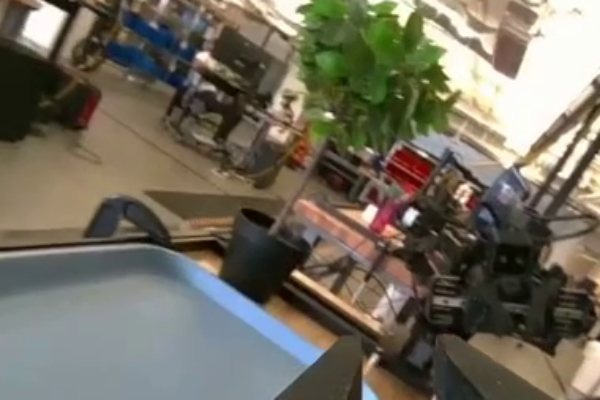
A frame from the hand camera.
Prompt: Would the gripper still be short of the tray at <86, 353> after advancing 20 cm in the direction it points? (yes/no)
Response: yes

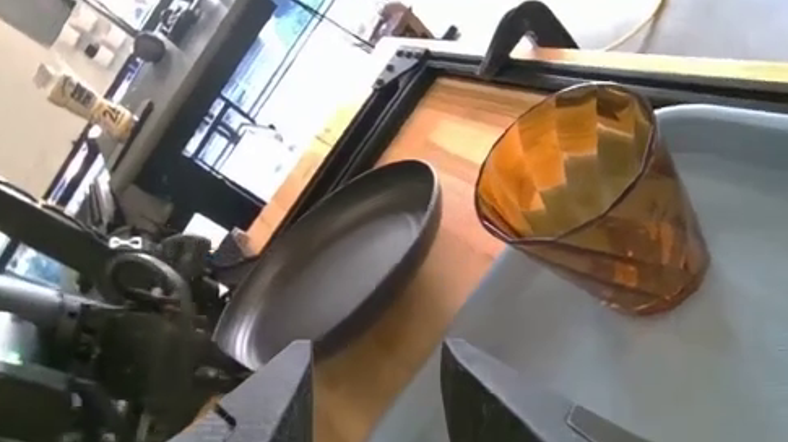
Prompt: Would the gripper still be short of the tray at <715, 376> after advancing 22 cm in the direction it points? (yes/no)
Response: no

